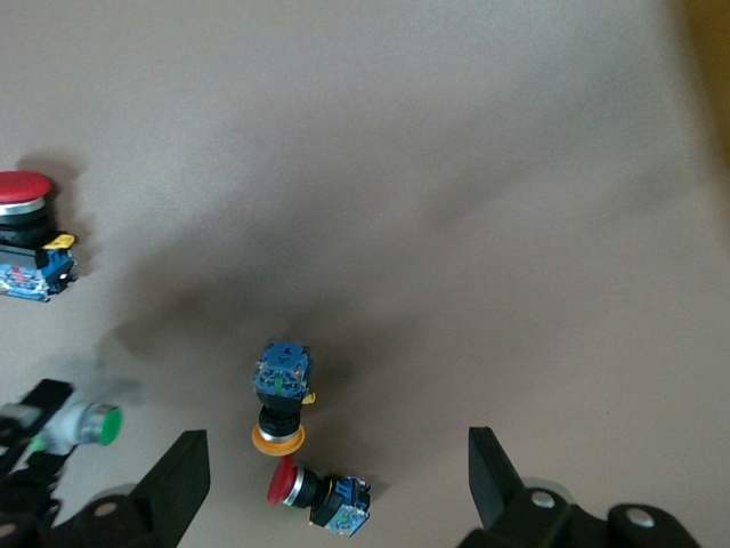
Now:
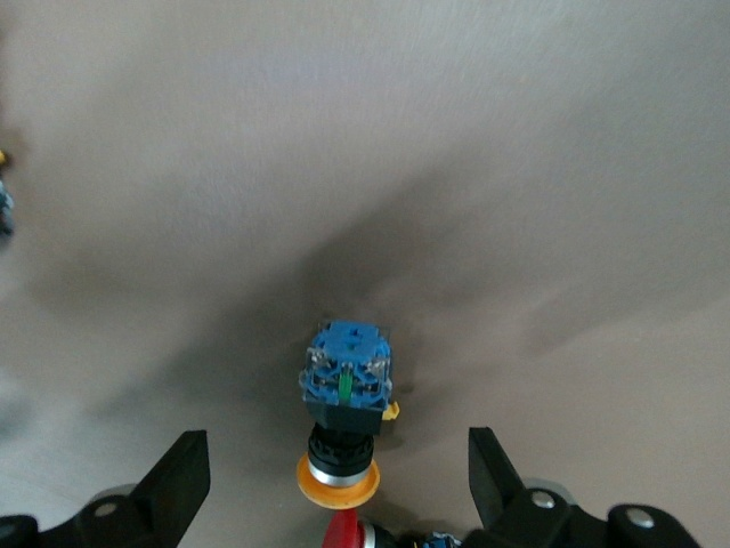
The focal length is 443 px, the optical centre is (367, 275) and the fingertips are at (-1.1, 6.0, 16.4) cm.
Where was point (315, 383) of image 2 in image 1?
[260, 381]
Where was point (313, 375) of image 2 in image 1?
[259, 377]
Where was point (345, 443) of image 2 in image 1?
[279, 417]
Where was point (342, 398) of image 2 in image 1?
[277, 391]
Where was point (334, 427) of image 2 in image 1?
[273, 407]
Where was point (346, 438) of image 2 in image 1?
[280, 414]
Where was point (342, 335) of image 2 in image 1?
[278, 352]
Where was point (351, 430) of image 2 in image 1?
[283, 410]
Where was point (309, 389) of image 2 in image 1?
[257, 385]
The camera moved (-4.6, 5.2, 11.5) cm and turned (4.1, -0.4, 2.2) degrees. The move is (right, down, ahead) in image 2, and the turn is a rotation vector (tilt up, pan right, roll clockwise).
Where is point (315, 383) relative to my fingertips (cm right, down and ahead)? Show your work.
Match in image 1: (260, 381)
Lens distortion: small
With the camera's turn undone = (260, 381) rotated by (-4.1, 0.4, -2.2) degrees = (266, 419)
Disparity in x = 266 - 315 = -49 px
Pixels from centre = 266 - 367 = -101 px
Depth = (focal length * move right - pixels from centre * move ahead) / disparity = (443 * (-4.6) - (-101) * 11.5) / (-49) = (-2037.8 - (-1161.5)) / (-49) = -876.3 / (-49) = 17.9 cm
Right of the camera = (x - centre x) * depth / focal length = (315 - 367) * 17.9 / 443 = -2.1 cm
Down from the camera = (y - centre y) * depth / focal length = (383 - 275) * 17.9 / 443 = 4.4 cm
From the fingertips = (right, down, depth) - fingertips = (-2.1, 4.4, 17.9) - (-1.1, 6.0, 16.4) = (-1.0, -1.6, 1.5) cm
Would the fingertips close on that exact spot? no
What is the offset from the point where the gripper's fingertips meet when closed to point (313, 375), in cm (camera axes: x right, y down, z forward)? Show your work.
Match in image 1: (259, 377)
Lens distortion: small
With the camera's turn undone = (259, 377) rotated by (-4.1, 0.4, -2.2) degrees = (265, 415)
Disparity in x = 265 - 313 = -48 px
Pixels from centre = 265 - 367 = -102 px
Depth = (focal length * move right - pixels from centre * move ahead) / disparity = (443 * (-4.6) - (-102) * 11.5) / (-48) = (-2037.8 - (-1173)) / (-48) = -864.8 / (-48) = 18.0 cm
Right of the camera = (x - centre x) * depth / focal length = (313 - 367) * 18.0 / 443 = -2.2 cm
Down from the camera = (y - centre y) * depth / focal length = (375 - 275) * 18.0 / 443 = 4.1 cm
From the fingertips = (right, down, depth) - fingertips = (-2.2, 4.1, 18.0) - (-1.1, 6.0, 16.4) = (-1.1, -1.9, 1.6) cm
Would the fingertips close on that exact spot? no
